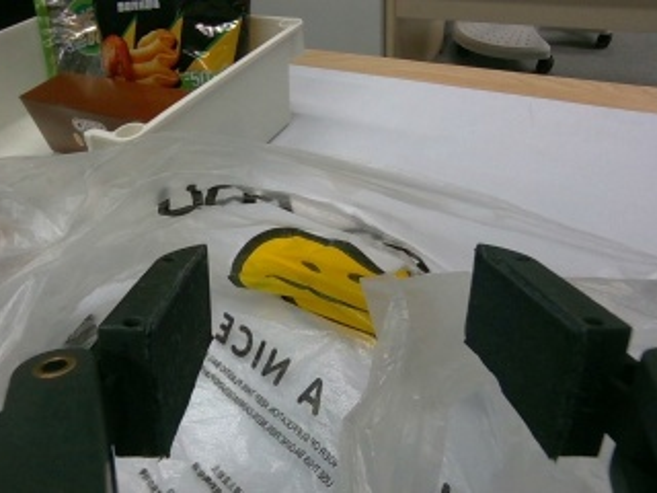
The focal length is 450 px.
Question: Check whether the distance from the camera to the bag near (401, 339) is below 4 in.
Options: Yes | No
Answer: No

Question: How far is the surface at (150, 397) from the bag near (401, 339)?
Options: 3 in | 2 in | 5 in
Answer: 5 in

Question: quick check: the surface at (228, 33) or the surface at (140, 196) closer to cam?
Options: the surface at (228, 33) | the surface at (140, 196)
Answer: the surface at (140, 196)

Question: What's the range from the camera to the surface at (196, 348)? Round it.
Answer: 4 in

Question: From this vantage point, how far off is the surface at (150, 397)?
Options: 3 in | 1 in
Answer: 3 in

